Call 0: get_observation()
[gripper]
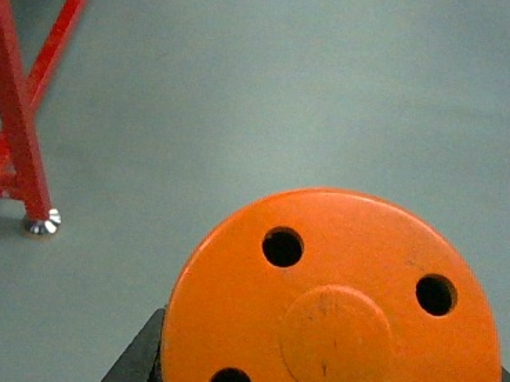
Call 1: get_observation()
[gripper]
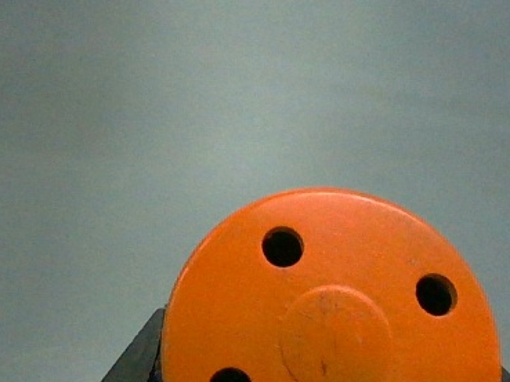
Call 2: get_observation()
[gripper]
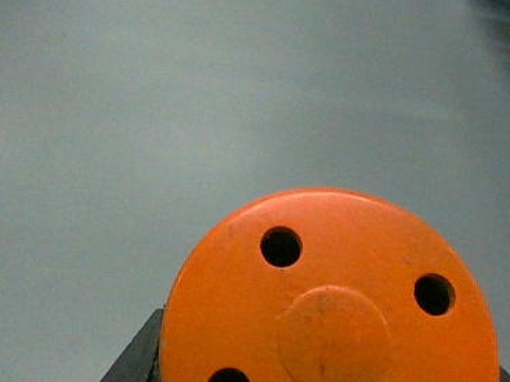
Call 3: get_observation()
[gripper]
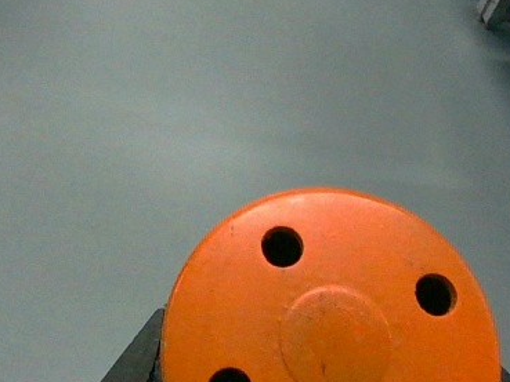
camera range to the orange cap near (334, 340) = 7.2 centimetres
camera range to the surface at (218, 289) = 7.4 centimetres
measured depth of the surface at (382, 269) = 7.5 centimetres
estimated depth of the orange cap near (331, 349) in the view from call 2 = 7.1 centimetres
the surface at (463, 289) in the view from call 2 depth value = 7.6 centimetres
